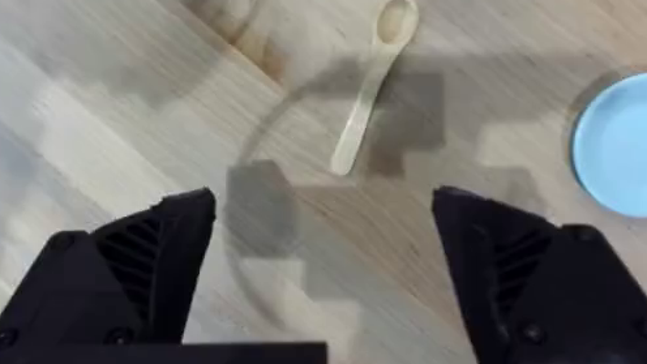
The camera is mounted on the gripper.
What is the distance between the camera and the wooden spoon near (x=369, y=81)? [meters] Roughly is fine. 0.28m
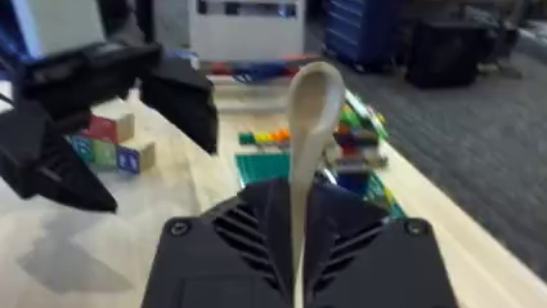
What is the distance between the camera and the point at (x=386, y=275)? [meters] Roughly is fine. 0.12m
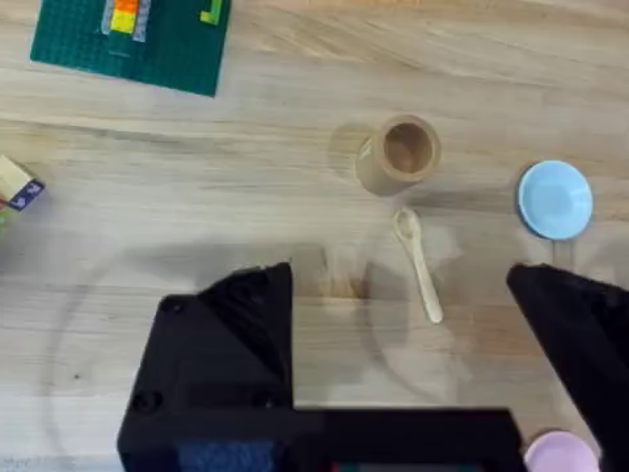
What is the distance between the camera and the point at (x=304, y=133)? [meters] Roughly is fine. 0.45m
